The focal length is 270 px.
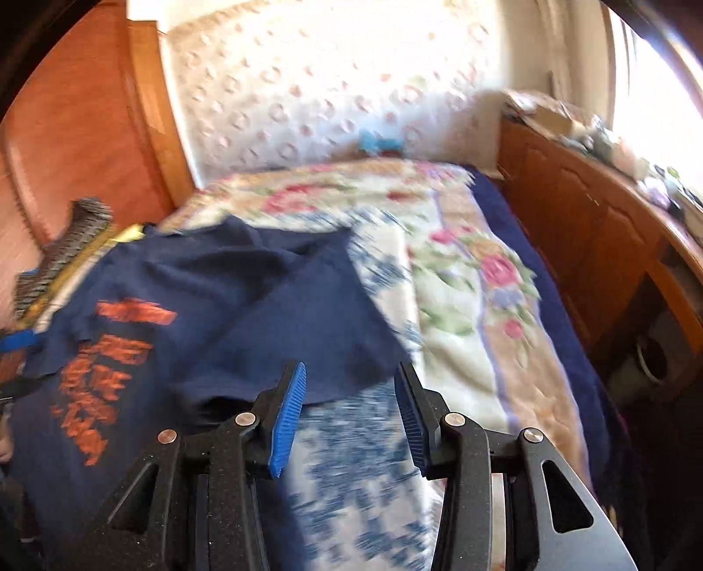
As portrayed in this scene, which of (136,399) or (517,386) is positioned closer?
(136,399)

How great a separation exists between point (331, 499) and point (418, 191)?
3.509ft

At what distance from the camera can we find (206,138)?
1.723 metres

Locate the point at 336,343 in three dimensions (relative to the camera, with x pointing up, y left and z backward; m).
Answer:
(-0.036, 0.011, -0.220)

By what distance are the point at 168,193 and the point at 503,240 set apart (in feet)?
5.080

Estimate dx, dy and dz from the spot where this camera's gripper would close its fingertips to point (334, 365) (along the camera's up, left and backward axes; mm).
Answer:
(-14, 13, -78)

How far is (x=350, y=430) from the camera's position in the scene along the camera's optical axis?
0.174 metres

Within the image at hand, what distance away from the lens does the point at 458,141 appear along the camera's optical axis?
1617 millimetres

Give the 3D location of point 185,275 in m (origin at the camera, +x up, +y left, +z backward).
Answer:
(0.032, 0.216, -0.309)

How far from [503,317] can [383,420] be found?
1.638ft

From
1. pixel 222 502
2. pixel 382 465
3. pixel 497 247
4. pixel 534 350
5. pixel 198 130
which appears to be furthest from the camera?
pixel 198 130

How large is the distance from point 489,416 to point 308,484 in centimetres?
38.7

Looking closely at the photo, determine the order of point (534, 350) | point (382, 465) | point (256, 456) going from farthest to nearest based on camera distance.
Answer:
point (534, 350) → point (382, 465) → point (256, 456)

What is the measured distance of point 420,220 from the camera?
0.845 m

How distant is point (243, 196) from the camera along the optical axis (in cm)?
114.4

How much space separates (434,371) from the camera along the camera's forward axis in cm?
48.4

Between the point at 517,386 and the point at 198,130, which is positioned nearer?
the point at 517,386

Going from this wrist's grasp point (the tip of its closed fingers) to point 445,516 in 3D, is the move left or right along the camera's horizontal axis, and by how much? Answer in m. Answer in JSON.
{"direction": "right", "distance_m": 0.020}

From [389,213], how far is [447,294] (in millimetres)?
404

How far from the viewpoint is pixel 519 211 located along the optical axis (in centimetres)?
144.6

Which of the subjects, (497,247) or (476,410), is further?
(497,247)

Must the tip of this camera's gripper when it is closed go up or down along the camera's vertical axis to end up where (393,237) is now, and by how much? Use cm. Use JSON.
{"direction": "up", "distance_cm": 11.1}

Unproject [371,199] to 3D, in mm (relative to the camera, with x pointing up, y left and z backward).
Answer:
(379, -81, -976)

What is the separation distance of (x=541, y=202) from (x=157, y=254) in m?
1.684

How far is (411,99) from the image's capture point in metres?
1.463

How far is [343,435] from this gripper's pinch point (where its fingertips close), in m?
0.071

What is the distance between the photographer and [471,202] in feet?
3.054
